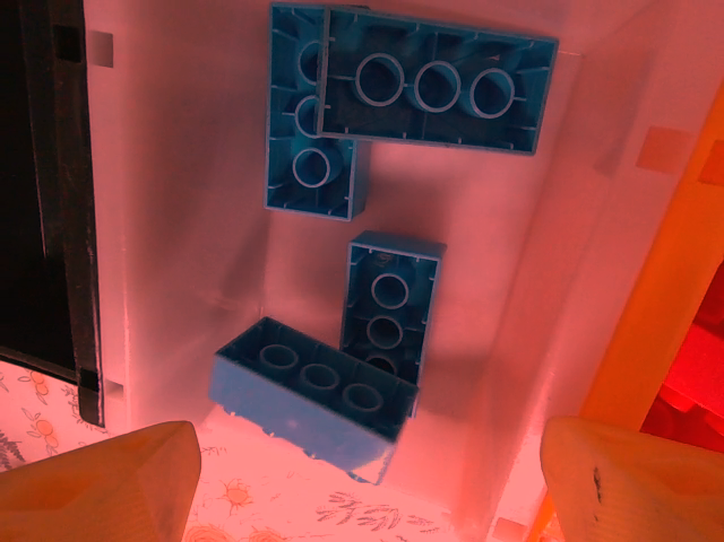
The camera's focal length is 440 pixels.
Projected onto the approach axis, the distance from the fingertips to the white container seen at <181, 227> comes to five centimetres.
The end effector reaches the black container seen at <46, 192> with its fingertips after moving fifteen centimetres to the left, two centimetres up and thirteen centimetres forward.
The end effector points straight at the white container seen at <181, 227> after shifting five centimetres to the left and three centimetres up.
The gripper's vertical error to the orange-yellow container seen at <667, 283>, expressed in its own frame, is four centimetres up.
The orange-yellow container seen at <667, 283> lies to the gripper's right.
